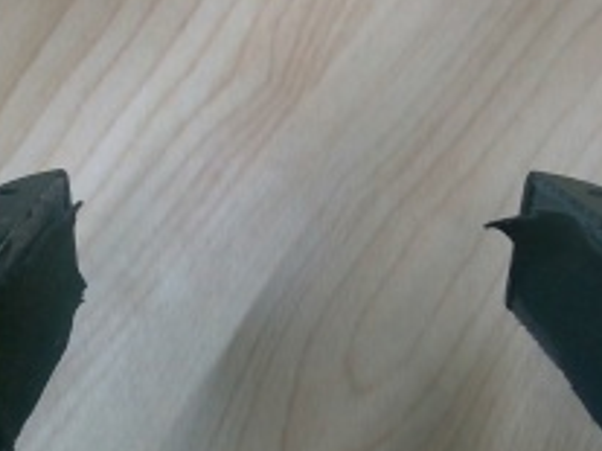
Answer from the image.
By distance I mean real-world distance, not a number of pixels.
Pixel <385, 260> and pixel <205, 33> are 7.2 cm apart.
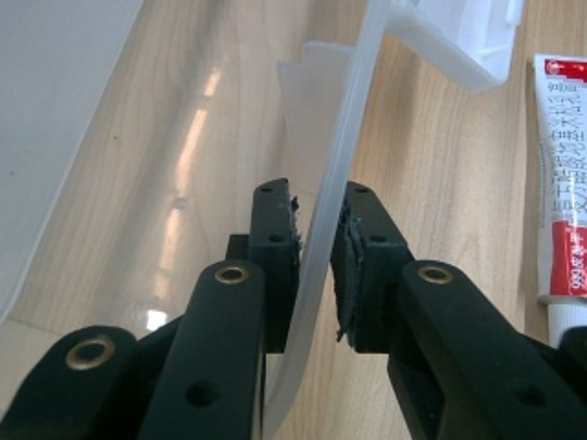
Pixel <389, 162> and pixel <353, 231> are 10.6 cm apart.
